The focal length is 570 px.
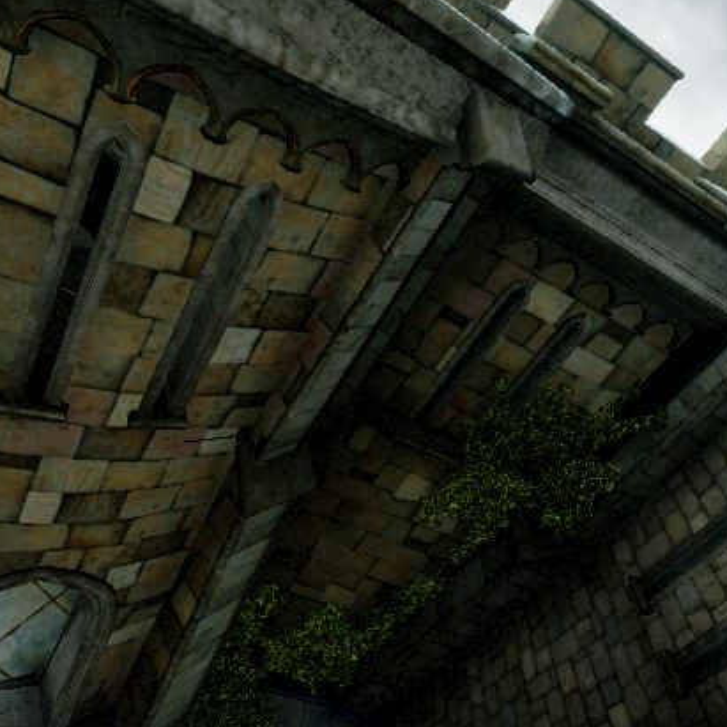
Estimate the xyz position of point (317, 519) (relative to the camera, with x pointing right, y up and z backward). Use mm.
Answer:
(-668, -2367, -8960)

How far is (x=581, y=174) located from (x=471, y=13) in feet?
15.0

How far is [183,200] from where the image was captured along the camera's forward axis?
161 inches

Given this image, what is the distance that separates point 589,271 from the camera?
6.64 metres

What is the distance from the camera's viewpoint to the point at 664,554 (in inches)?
272

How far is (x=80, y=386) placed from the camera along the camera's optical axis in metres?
4.98

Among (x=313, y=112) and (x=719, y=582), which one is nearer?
(x=313, y=112)

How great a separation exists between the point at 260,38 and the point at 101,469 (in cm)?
424

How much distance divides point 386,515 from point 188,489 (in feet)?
11.4

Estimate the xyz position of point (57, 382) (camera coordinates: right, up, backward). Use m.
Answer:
(-2.46, -0.14, -4.85)

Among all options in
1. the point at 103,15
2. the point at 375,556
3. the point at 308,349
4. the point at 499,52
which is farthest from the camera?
the point at 375,556

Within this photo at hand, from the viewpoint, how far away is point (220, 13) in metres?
3.12

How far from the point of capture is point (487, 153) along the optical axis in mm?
4146

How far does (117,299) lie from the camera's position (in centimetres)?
450

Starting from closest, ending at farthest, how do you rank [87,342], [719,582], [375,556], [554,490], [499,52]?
[499,52]
[87,342]
[719,582]
[554,490]
[375,556]

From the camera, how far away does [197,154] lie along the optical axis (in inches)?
153

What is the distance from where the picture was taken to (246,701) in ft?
33.0

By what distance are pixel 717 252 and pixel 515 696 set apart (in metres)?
6.58

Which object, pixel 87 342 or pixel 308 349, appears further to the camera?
pixel 308 349

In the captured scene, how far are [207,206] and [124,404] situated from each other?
2.09 metres

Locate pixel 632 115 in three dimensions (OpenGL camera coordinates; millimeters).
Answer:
(4498, 4145, -8876)

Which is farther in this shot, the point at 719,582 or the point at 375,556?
the point at 375,556

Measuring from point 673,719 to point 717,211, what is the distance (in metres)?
5.55
